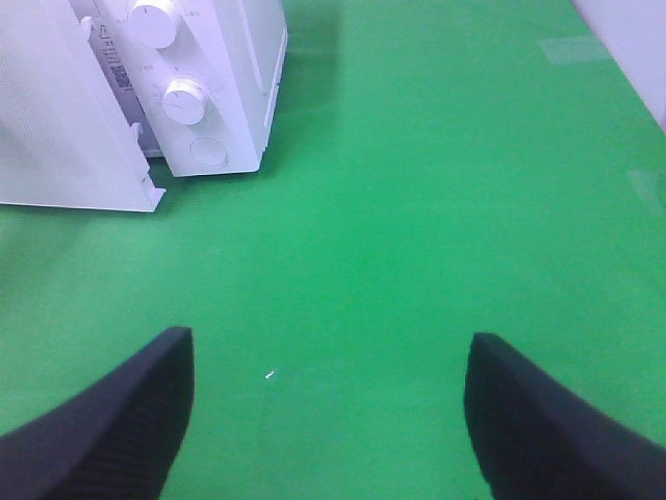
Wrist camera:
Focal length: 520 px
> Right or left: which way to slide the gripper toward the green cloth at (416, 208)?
I'm going with right.
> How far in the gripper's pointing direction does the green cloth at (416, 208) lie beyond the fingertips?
I'd say 36.6 centimeters.
